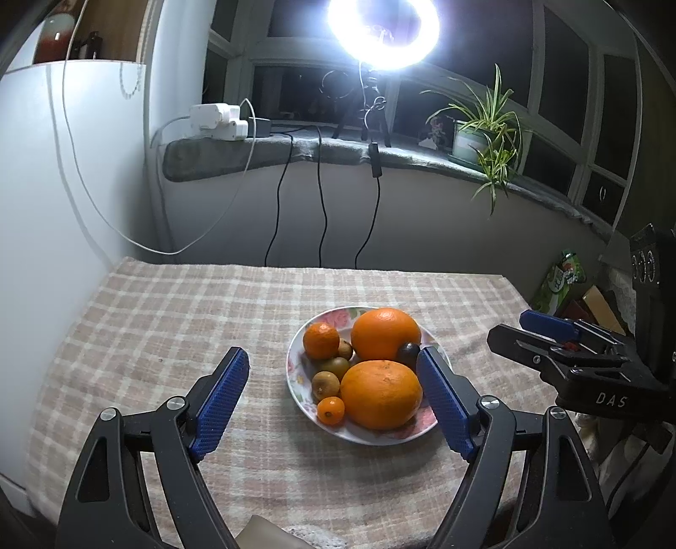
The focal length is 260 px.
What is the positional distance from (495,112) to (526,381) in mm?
628

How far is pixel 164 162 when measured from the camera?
1.380 feet

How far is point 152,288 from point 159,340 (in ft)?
0.391

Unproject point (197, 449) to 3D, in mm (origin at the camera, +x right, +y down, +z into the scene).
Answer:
(-41, 51, 58)

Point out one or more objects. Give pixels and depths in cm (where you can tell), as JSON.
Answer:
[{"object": "sill", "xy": [299, 149], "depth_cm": 44.5}, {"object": "tiny kumquat", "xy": [331, 410], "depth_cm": 19.0}, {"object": "potted plant", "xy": [482, 131]}, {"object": "floral white plate", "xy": [295, 382], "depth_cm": 23.1}, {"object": "white wall", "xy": [50, 211]}]

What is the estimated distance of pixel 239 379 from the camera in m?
0.102

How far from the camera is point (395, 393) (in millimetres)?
190

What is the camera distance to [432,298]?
1.356ft

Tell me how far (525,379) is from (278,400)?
1.095ft

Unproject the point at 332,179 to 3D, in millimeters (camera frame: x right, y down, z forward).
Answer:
(-2, -200, 486)

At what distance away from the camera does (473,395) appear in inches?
3.03

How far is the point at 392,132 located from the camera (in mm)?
1094

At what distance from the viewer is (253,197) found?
1.622 feet

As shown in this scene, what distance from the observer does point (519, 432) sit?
0.056 metres

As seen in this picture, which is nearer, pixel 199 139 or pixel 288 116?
pixel 199 139

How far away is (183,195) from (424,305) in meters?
0.529

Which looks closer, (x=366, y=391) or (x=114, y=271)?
(x=366, y=391)

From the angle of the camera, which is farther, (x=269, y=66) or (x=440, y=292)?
(x=269, y=66)
